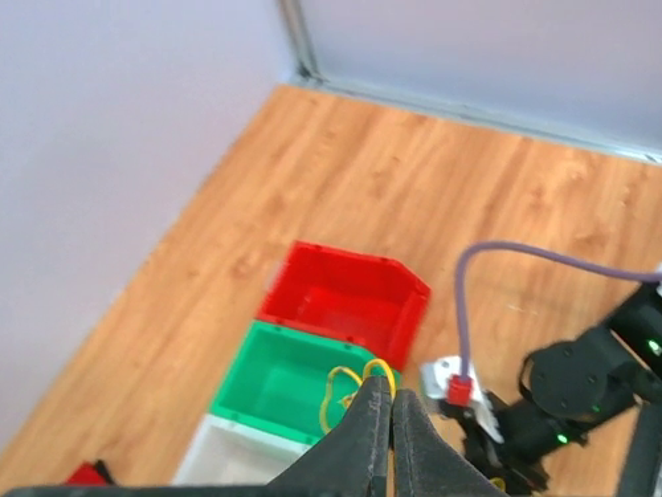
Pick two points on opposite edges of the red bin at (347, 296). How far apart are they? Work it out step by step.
Real size: about 18.2 cm
Opposite edges: (281, 273), (419, 323)
Apparent size = sqrt((419 - 281)^2 + (323 - 273)^2) = 147 px
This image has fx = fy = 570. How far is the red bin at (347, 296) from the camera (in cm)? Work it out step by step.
Depth = focal length * real size / apparent size = 570 * 18.2 / 147 = 70.6 cm
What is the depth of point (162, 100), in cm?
78.4
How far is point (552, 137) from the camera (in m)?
0.92
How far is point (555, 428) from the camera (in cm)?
47.2
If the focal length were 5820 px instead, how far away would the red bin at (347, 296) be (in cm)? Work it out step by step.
Depth = focal length * real size / apparent size = 5820 * 18.2 / 147 = 720.6 cm
